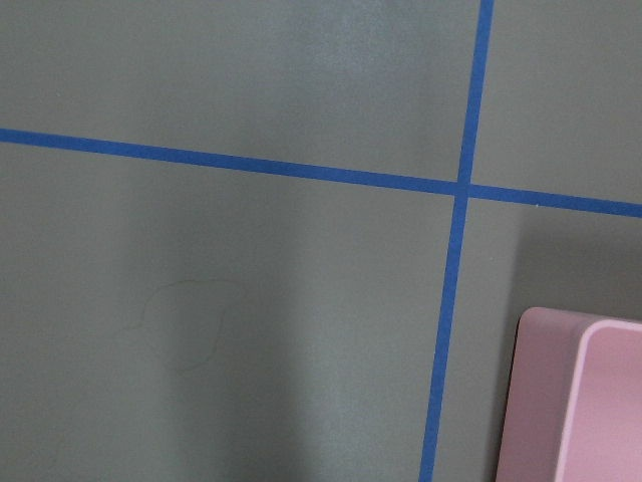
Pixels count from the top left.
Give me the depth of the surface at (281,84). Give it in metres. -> Close to 0.348 m.
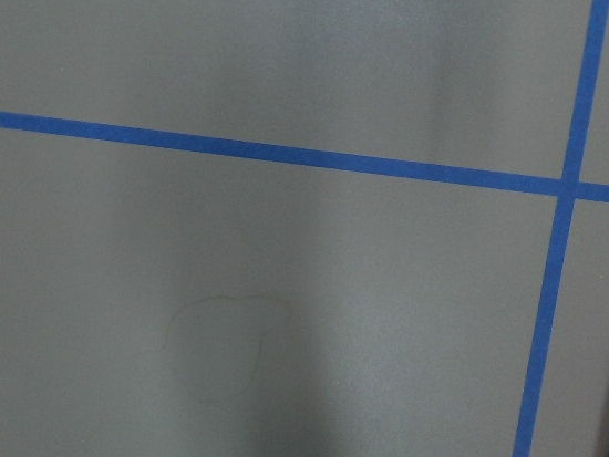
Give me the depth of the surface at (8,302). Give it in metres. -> Close to 0.336 m.
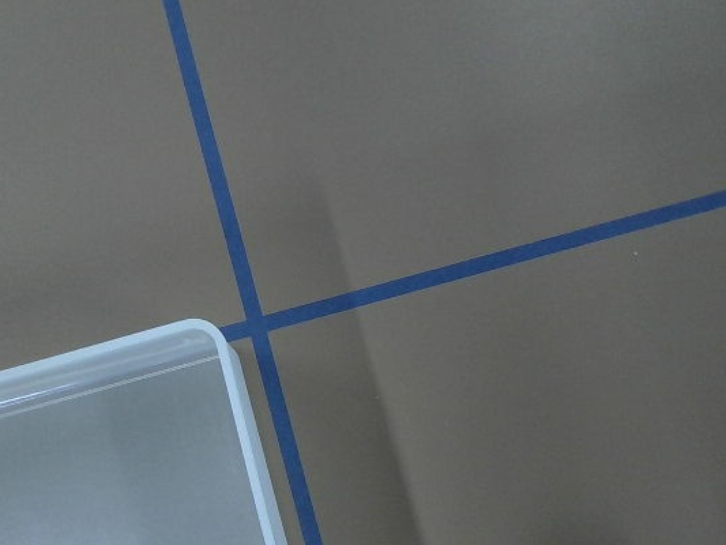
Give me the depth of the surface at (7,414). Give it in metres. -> Close to 0.369 m.
